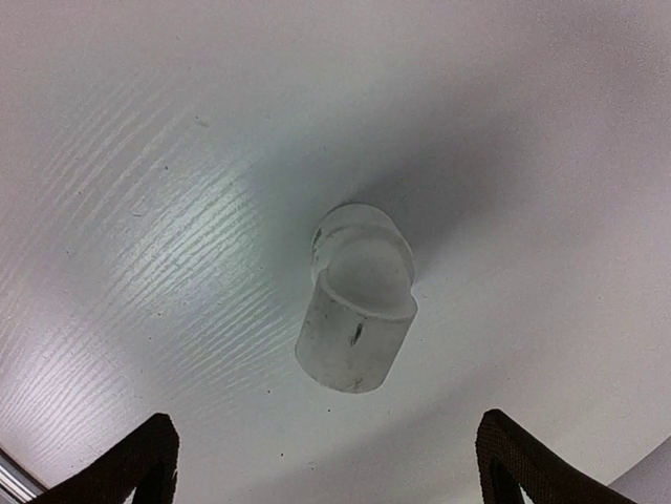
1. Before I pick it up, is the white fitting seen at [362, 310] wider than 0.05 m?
No.
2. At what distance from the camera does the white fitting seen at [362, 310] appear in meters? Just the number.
0.102
